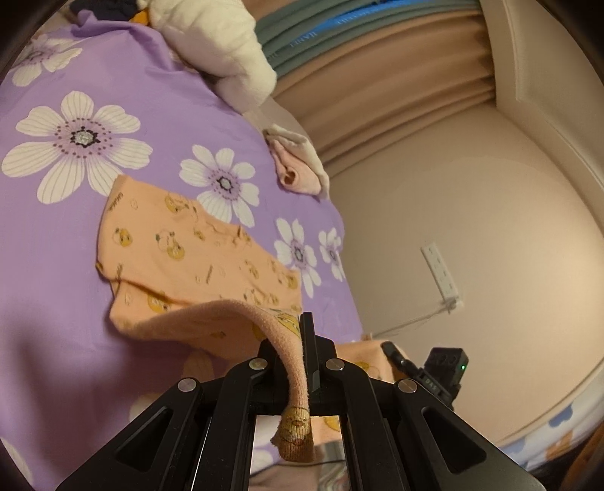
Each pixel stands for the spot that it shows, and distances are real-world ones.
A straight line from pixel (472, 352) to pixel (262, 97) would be 139cm long.
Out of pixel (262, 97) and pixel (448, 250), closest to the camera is pixel (262, 97).
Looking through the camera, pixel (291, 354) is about 8cm away.
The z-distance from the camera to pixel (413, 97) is 124cm.
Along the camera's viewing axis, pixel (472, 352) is 89cm out.
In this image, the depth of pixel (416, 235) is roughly 128cm.
